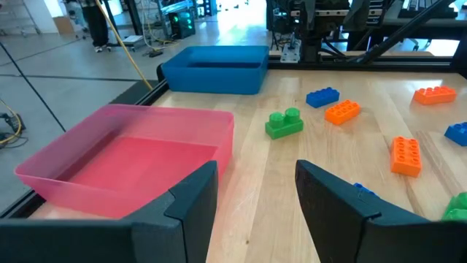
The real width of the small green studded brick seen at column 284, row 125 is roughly 0.04 m.
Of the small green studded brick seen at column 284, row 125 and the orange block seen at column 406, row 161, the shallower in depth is the orange block.
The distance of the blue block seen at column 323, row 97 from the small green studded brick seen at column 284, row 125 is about 0.14 m.
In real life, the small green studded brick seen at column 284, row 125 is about 0.06 m long.
